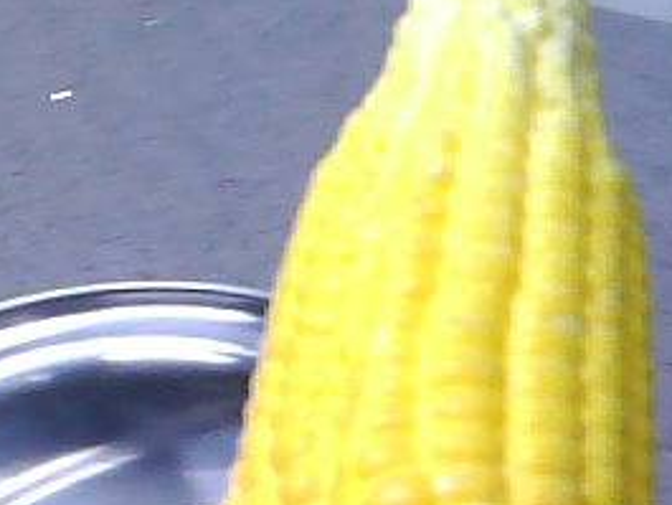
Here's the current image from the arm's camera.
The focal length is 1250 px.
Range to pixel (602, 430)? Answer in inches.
~4.4 inches
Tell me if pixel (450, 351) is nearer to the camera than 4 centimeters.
no
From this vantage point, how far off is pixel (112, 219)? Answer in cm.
~56.6 centimeters
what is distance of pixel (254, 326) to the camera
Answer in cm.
~31.6 centimeters
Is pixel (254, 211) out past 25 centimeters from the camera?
yes
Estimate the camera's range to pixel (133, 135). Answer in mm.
~608 millimeters
